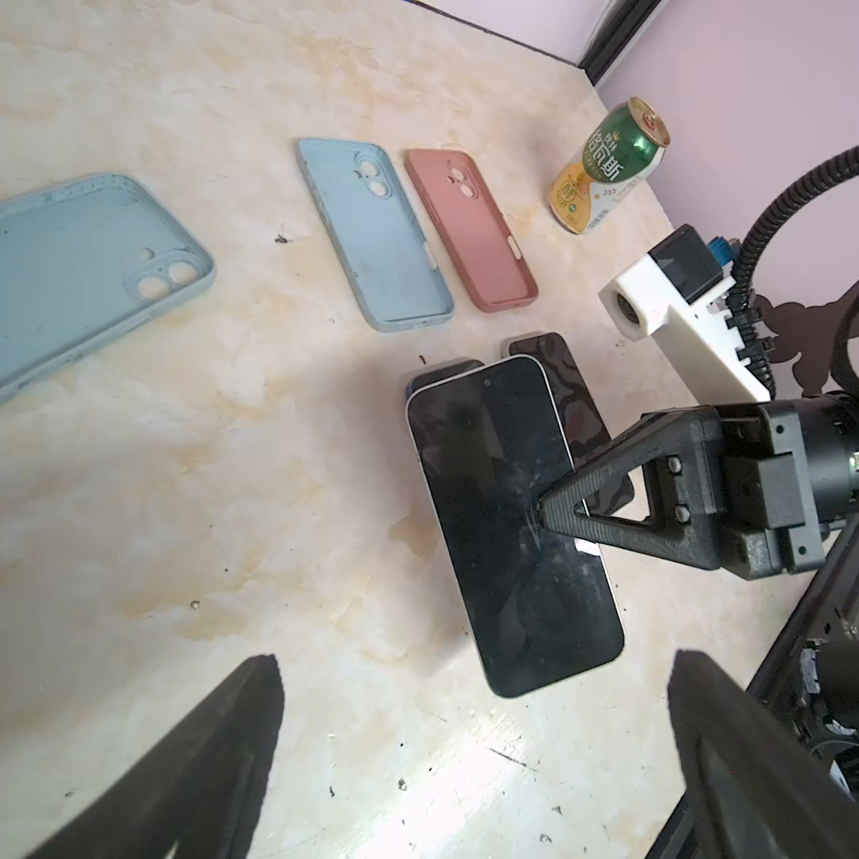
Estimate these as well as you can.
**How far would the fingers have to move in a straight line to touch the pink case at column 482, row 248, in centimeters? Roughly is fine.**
Approx. 37 cm.

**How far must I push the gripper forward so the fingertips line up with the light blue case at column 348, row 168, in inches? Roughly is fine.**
Approx. 13 in.

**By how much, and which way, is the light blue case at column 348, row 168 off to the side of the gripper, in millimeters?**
93 mm left.

